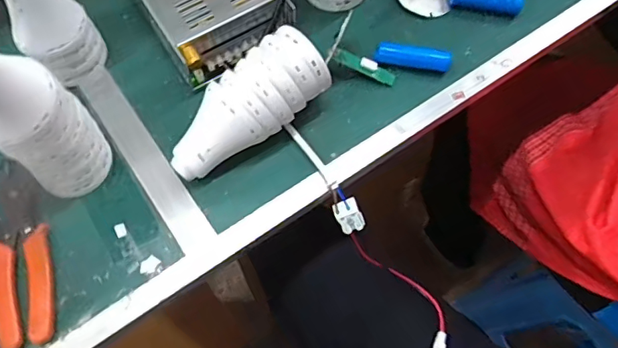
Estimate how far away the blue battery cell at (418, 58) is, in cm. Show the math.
Opposite edges: (374, 52), (452, 63)
Real size ≈ 7.5 cm
Size in the image = √((452 - 374)² + (63 - 52)²) = 79 px
Focal length ≈ 510 px
Distance from the camera = focal length × real size / size in the image = 510 × 7.5 / 79 = 48.4 cm
